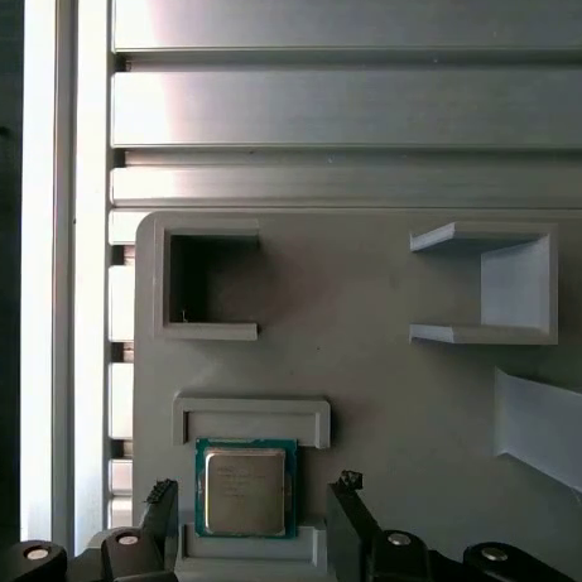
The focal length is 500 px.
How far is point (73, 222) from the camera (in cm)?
21.0
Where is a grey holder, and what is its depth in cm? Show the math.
Pixel: (518, 253)
Endpoints: (484, 222), (484, 344)
Span in pixels = 344 - 222 = 122 px
Real span ~ 3.8 cm
Distance from the camera = focal length * real span / span in pixels = 500 * 3.8 / 122 = 15.6 cm
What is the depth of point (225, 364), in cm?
19.8
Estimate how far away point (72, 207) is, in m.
0.210
